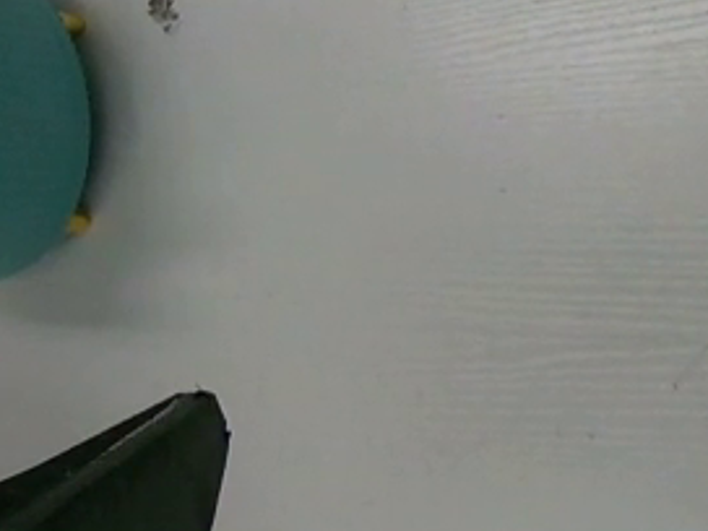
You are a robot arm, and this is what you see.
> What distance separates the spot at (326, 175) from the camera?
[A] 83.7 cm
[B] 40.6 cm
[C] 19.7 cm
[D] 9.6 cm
B
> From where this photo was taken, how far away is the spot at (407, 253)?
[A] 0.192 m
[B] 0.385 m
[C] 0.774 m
B
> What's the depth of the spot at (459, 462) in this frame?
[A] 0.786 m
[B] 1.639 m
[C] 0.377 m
C
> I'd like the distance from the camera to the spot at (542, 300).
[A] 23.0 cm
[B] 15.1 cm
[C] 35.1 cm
C
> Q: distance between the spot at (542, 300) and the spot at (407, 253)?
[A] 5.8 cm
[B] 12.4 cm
A
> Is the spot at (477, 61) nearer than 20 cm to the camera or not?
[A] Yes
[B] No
B
